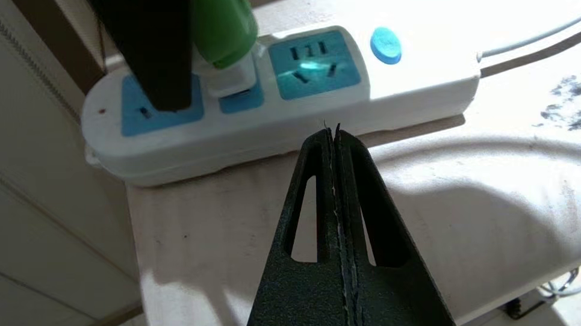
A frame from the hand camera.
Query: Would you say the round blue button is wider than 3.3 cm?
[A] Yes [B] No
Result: [B]
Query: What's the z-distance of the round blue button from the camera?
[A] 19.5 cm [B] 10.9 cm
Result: [A]
